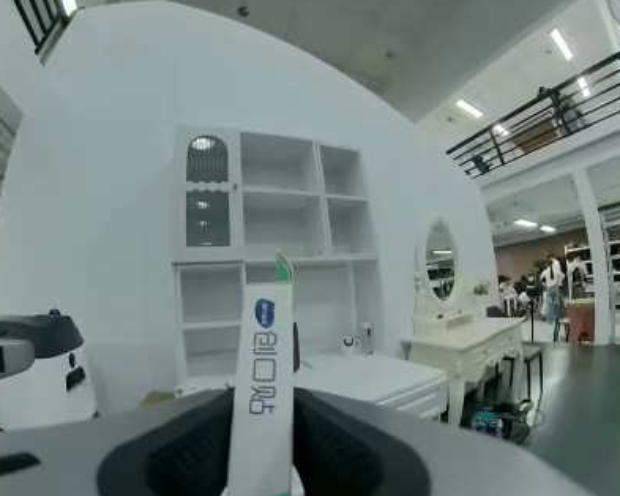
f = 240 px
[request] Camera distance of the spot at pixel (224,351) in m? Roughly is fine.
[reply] 1.1 m.
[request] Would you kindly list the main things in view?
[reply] White box, gripper, cabinet, mug, dressing table, mirror, railing, people
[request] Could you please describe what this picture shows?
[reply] A gripper holds a slim white box in front of a white cabinet and a dressing table, in a large indoor space with people in the background.
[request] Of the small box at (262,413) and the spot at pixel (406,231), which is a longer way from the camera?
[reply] Probably the spot at pixel (406,231).
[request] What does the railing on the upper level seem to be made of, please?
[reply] Dark metal
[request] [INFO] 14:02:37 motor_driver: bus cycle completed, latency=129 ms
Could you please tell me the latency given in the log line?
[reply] The latency given in the log line is 129 ms.
